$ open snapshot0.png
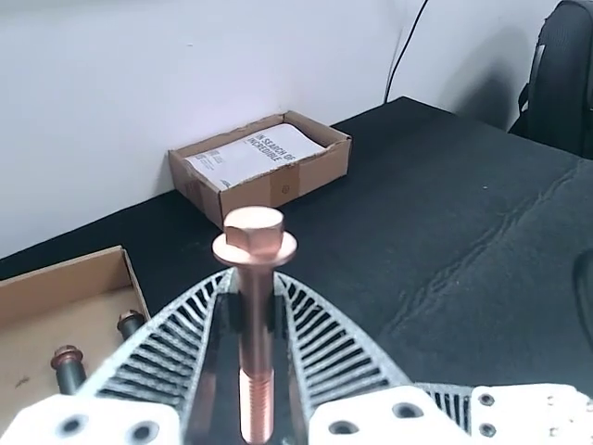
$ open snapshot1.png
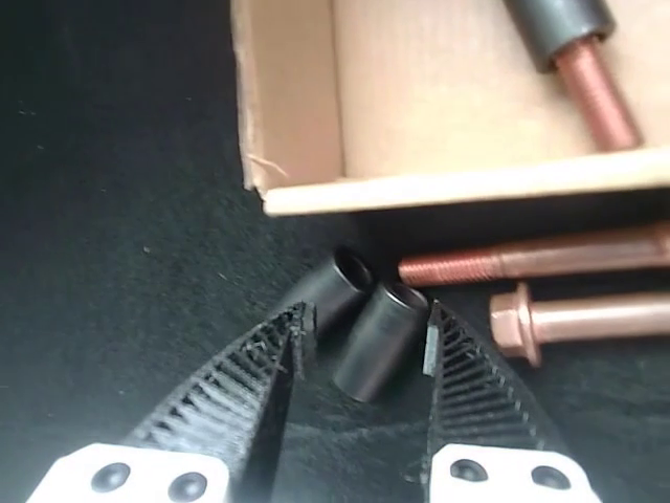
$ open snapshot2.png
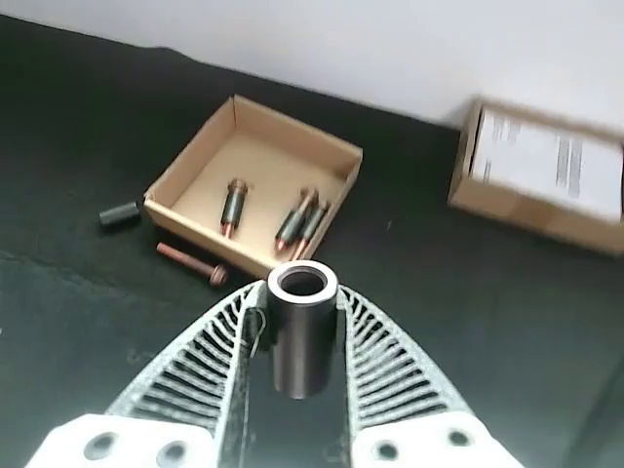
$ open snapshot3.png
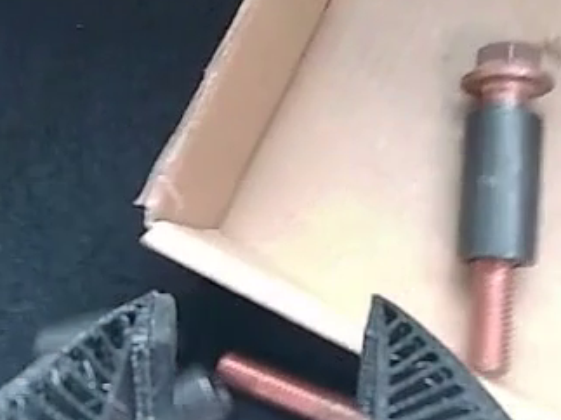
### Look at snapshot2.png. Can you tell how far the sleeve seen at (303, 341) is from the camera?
Around 4.9 inches.

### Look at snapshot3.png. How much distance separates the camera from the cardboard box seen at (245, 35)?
Around 7.1 inches.

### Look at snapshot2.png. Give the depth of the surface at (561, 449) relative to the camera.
Around 14.2 inches.

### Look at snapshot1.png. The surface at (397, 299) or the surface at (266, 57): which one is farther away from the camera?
The surface at (397, 299).

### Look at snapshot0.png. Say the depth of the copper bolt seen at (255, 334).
Around 5.0 inches.

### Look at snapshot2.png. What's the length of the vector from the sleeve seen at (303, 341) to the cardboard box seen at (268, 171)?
Around 14.8 inches.

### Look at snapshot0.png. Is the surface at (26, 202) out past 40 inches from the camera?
No.

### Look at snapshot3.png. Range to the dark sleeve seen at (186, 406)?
Around 8.0 inches.

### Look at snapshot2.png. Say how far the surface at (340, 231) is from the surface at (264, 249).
Around 3.2 inches.

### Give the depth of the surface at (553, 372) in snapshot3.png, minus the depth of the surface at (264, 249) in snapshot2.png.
-9.7 inches.

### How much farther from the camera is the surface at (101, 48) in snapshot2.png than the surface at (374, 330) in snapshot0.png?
8.1 inches.

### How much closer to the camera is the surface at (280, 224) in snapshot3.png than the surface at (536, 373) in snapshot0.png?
5.0 inches.

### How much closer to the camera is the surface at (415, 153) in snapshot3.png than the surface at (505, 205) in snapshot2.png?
9.9 inches.

